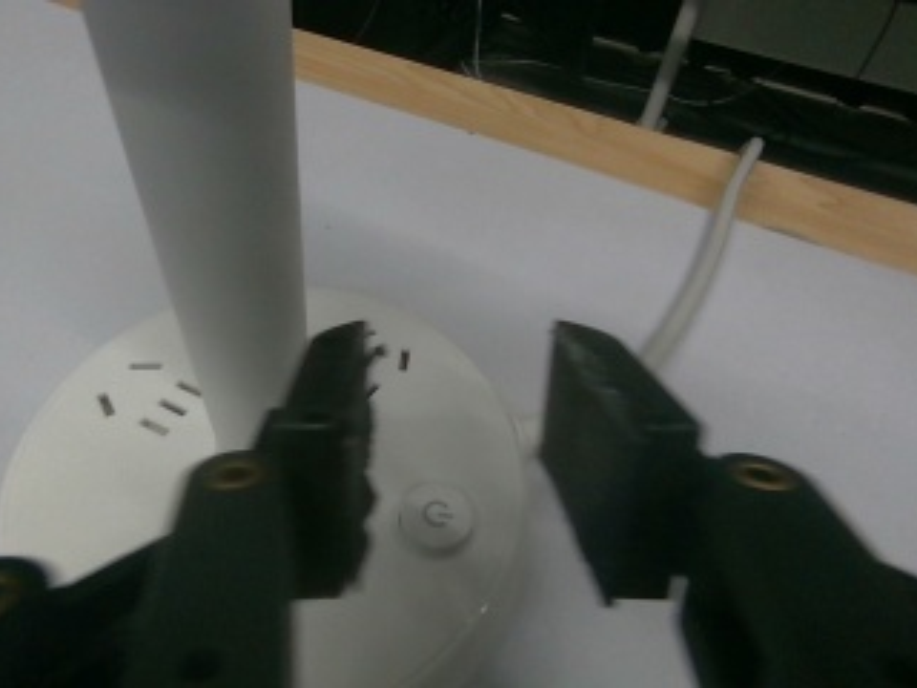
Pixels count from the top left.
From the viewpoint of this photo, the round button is 0.130 m away.
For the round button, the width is 0.015 m.
